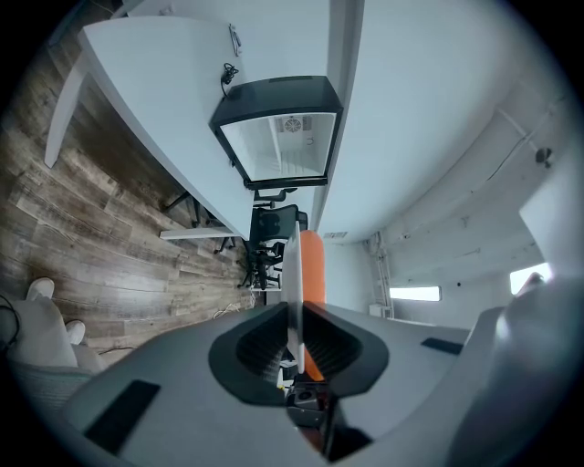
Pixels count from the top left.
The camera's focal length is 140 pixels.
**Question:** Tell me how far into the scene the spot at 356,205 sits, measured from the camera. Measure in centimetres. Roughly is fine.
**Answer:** 200cm

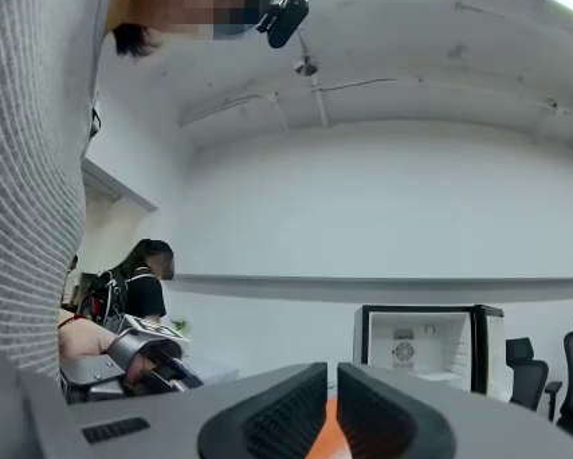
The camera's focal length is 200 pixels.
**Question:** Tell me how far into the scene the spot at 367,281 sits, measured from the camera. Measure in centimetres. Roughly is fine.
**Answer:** 128cm

